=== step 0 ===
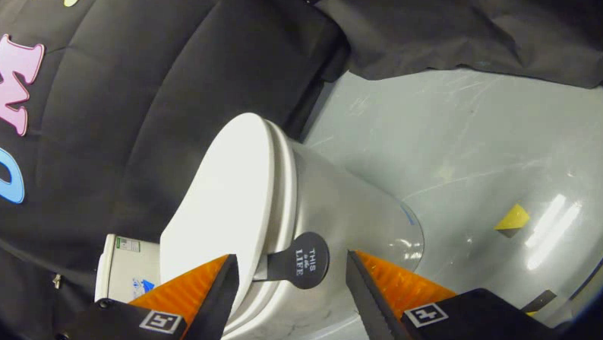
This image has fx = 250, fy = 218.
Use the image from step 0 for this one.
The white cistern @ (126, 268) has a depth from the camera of 406 mm.
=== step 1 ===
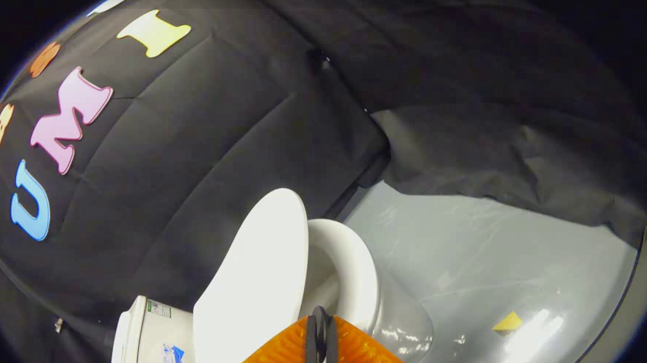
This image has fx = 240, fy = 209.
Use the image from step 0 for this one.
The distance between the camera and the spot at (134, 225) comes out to 812 mm.
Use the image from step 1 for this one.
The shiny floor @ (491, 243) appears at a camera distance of 527 mm.
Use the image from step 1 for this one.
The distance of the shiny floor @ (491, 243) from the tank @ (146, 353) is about 887 mm.
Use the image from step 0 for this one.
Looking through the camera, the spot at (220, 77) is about 661 mm away.
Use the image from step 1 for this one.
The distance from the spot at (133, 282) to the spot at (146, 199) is 418 mm.
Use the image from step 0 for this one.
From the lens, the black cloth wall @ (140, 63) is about 530 mm away.
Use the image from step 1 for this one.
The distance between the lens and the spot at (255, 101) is 681 mm.
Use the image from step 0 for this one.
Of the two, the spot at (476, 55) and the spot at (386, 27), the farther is the spot at (386, 27).
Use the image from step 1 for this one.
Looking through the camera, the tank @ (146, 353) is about 245 mm away.
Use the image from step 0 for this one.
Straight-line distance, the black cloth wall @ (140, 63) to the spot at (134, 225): 697 mm.
